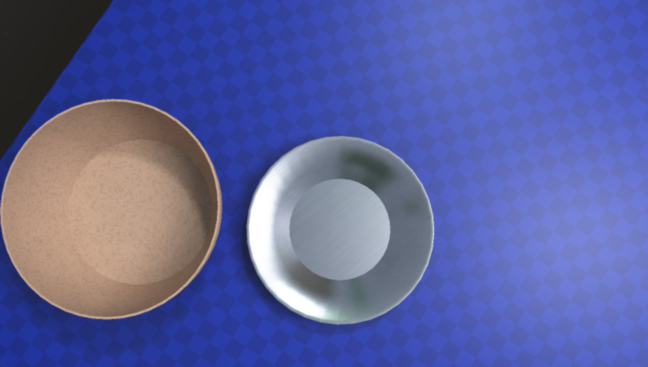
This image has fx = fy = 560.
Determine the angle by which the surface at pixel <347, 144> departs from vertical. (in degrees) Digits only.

60

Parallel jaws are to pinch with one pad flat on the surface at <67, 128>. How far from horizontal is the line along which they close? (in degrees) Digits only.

11

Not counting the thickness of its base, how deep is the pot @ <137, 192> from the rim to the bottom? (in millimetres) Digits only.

63

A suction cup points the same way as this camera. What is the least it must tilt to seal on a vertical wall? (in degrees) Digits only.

85

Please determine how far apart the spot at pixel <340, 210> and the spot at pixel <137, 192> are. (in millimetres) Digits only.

165

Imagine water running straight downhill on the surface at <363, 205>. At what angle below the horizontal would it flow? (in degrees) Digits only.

0

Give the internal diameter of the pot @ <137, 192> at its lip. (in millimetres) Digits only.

151

